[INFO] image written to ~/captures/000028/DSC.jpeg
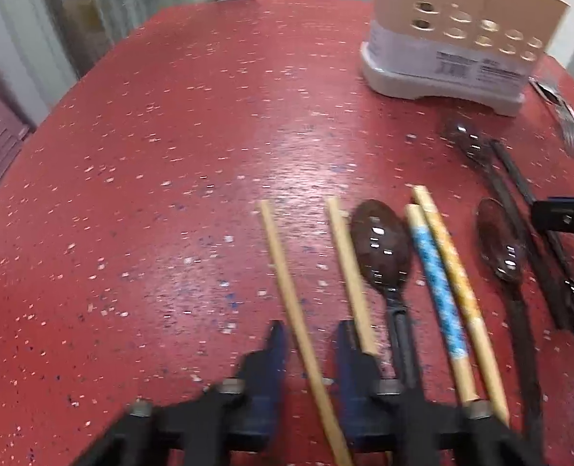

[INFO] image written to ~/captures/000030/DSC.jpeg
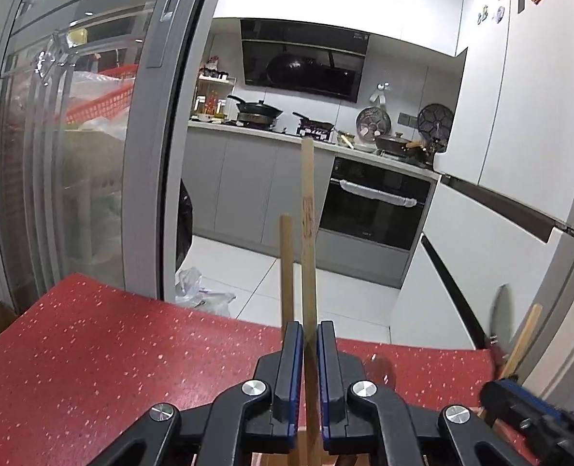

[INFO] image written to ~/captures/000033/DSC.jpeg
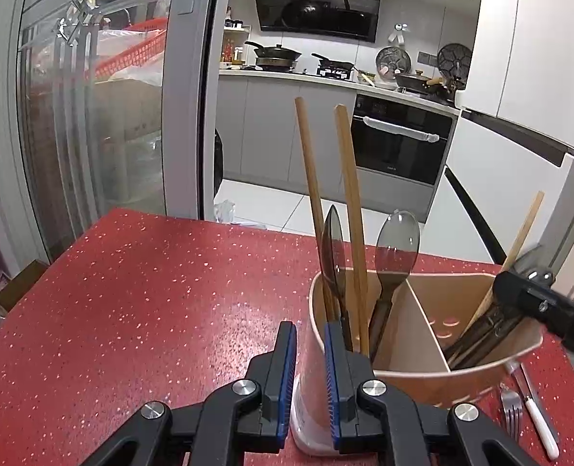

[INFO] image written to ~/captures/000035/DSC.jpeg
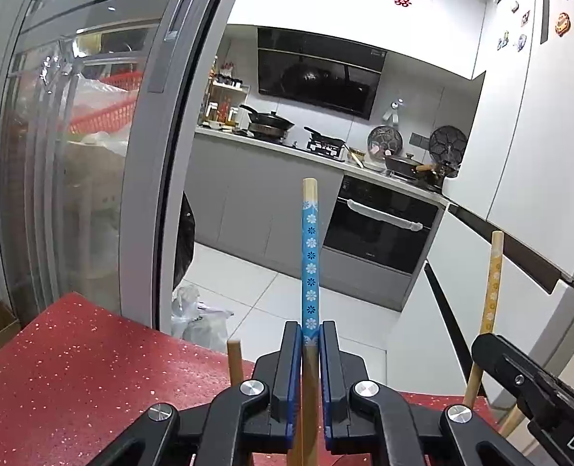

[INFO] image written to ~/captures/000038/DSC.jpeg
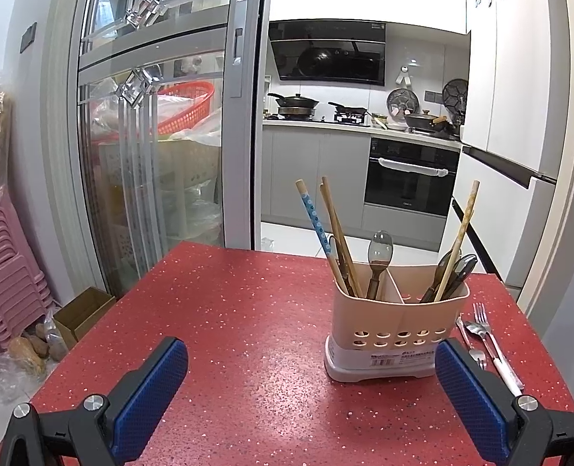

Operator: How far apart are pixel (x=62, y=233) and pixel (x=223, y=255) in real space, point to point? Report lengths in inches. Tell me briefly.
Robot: Around 28.8 in, point to point.
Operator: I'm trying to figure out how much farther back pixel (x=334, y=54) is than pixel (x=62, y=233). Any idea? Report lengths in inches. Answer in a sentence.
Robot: Pixel (x=334, y=54) is 47.2 in farther back.
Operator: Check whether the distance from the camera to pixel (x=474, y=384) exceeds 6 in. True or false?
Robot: False.
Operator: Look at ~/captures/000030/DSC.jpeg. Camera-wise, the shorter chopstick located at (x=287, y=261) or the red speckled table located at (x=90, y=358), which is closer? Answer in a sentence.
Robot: I'd say the shorter chopstick.
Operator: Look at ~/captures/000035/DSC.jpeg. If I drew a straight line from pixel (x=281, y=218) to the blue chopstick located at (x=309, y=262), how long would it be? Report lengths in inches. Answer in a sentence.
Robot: I'd say 68.0 in.
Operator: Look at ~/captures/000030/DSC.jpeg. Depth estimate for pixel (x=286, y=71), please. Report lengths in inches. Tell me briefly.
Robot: Estimated at 79.5 in.
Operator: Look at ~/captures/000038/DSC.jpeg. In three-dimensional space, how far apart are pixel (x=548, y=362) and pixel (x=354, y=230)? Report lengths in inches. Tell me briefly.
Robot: Estimated: 71.2 in.
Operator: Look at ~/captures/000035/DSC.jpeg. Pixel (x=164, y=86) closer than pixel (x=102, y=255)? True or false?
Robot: True.
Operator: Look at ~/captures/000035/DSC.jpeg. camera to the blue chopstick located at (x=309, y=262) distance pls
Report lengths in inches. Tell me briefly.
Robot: Maybe 5.3 in.
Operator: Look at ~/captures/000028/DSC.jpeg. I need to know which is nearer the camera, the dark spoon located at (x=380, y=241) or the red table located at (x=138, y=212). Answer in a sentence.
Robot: The dark spoon is the nearer one.
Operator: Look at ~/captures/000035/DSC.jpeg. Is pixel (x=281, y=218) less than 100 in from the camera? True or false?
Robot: True.
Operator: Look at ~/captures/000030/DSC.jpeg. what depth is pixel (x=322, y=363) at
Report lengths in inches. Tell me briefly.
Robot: 3.5 in.
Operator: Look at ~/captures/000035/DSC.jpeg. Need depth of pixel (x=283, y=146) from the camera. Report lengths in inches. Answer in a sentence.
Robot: I'd say 68.7 in.
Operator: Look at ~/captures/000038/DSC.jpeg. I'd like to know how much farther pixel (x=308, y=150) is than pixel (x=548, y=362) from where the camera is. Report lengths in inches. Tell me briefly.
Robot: Approximately 67.0 in.
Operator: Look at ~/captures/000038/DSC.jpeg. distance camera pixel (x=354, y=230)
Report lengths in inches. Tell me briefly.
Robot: About 82.8 in.
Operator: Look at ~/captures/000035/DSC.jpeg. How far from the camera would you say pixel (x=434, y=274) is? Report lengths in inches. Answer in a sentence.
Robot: I'd estimate 40.9 in.
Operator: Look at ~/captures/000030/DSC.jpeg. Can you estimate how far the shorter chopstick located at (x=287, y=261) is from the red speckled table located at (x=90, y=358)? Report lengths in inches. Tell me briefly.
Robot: Around 12.0 in.
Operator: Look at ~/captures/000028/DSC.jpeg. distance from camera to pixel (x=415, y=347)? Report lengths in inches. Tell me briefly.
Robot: 4.6 in, roughly.
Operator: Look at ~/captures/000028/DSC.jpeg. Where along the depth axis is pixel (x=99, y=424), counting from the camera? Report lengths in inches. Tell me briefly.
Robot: 4.2 in or so.
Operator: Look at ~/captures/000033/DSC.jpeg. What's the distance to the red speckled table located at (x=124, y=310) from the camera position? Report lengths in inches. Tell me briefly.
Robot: Close to 11.7 in.
